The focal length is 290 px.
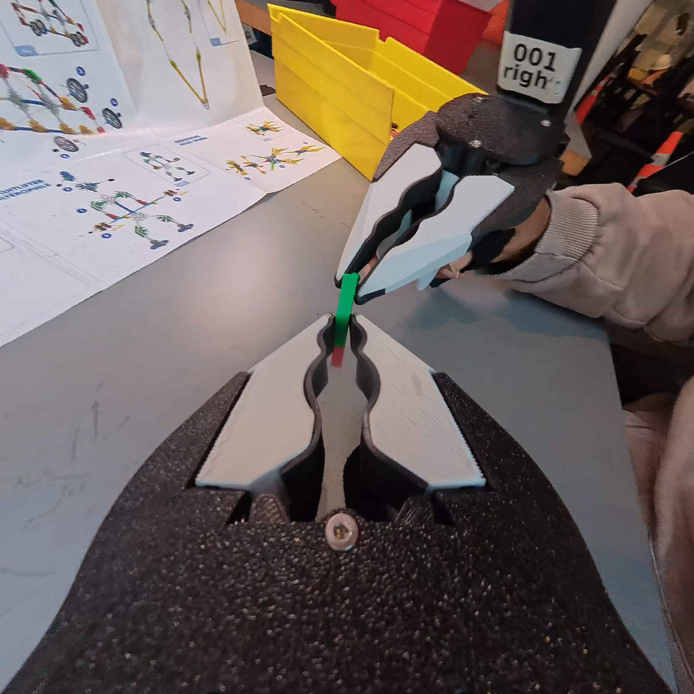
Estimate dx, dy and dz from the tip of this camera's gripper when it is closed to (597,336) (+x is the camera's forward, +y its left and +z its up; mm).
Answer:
(170, -277, -3)

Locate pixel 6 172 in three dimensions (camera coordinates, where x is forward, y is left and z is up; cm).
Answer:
(24.3, 28.4, 14.6)

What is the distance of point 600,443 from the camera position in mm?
236

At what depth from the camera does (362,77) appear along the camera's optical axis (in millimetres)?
337

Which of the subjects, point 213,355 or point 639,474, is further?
point 639,474

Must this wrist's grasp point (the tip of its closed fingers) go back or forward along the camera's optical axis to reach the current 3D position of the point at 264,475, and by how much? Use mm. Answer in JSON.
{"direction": "back", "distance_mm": 87}

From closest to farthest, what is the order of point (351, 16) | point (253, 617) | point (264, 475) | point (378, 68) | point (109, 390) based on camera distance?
point (253, 617)
point (264, 475)
point (109, 390)
point (378, 68)
point (351, 16)

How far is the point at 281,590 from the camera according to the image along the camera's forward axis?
45 mm

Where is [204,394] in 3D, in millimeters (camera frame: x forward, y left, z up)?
(182, 89, -30)

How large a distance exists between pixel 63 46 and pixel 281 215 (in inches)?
8.81

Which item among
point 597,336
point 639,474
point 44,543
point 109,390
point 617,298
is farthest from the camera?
point 597,336

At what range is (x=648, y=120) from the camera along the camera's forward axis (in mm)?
2775

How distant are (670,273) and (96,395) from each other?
0.463m

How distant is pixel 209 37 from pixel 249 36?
40.4cm

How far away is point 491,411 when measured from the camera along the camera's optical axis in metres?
0.229

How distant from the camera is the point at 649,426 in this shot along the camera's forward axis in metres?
0.262

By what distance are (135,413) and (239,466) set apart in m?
0.139

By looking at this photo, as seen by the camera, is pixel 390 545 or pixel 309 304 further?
pixel 309 304

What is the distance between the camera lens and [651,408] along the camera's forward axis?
283mm

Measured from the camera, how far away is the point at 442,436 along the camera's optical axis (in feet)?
0.246

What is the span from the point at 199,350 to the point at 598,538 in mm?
292

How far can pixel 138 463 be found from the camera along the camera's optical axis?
15.3cm

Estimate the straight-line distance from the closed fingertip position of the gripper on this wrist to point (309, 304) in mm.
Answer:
102

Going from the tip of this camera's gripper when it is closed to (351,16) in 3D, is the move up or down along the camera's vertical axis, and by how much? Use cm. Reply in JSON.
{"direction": "up", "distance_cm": 71.5}

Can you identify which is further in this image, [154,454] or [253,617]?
[154,454]

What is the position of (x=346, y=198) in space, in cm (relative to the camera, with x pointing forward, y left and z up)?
(36.1, 0.1, 18.4)

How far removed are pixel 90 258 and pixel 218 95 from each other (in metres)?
0.306
